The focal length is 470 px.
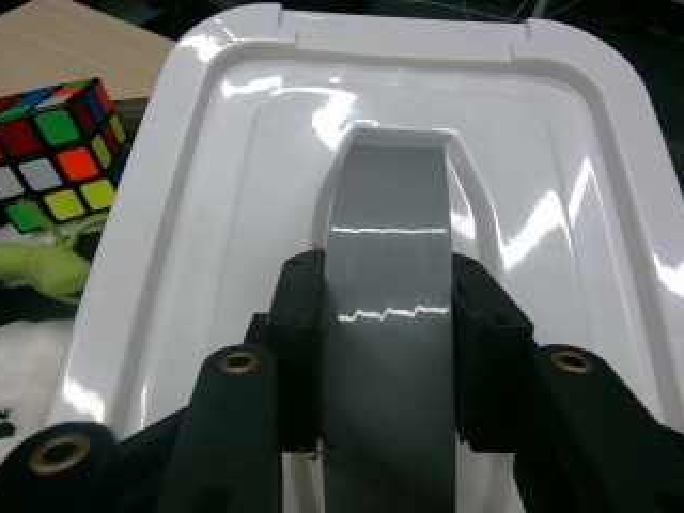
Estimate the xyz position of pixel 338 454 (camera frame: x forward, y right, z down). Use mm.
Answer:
(76, -1, 32)

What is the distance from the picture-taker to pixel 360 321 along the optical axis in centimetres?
8.0

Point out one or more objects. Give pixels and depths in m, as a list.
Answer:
- white lid [283,169]: 0.143 m

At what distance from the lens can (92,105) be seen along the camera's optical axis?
22.3 centimetres

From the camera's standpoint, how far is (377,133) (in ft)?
0.50

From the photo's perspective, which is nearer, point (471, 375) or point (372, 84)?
point (471, 375)

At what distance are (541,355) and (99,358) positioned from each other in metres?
0.09

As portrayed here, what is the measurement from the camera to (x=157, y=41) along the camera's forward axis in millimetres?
532

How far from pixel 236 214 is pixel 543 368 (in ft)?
0.31

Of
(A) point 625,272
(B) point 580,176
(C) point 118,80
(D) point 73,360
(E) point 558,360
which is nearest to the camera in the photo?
(E) point 558,360

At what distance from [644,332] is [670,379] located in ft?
0.05

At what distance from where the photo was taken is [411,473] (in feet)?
0.25

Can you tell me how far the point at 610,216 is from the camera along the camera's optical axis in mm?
142

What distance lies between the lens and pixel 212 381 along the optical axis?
63 mm

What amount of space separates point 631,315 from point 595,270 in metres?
0.02

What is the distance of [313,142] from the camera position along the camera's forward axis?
150mm

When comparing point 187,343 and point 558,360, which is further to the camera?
point 187,343

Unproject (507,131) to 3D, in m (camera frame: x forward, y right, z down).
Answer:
(0.161, 0.057, -0.043)
